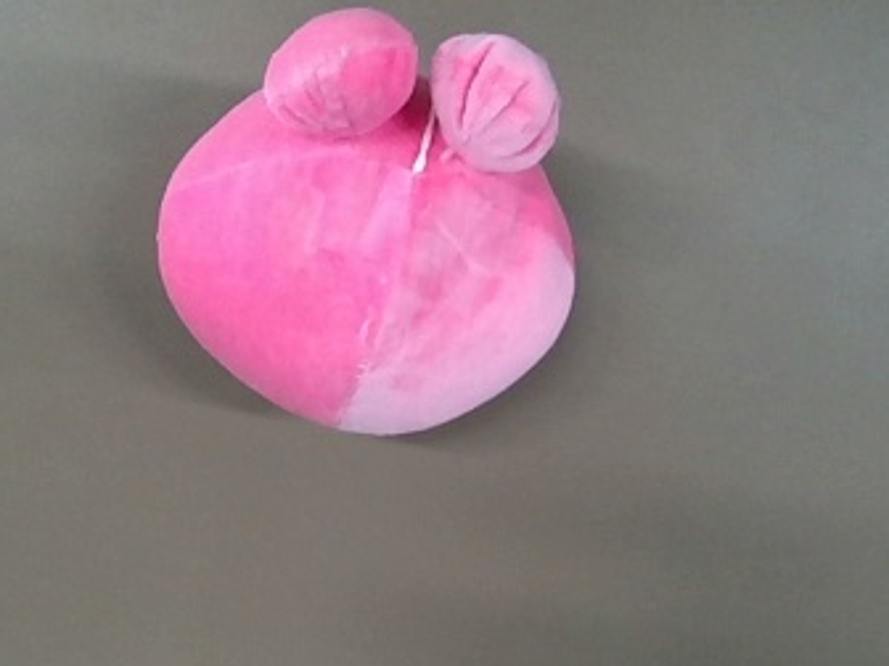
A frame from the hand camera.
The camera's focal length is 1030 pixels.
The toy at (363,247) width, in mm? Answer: 181
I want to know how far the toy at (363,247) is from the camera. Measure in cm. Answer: 40.1
